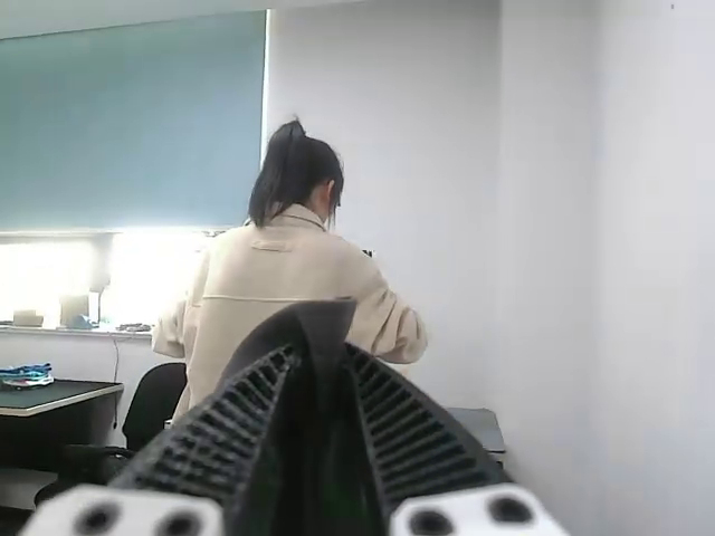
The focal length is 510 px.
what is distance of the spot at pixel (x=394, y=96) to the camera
2.12 m

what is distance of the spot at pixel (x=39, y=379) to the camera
2.24 m

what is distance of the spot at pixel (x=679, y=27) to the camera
1.24 m

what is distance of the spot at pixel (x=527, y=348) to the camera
1.73 m

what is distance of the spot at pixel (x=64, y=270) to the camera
2.51 m

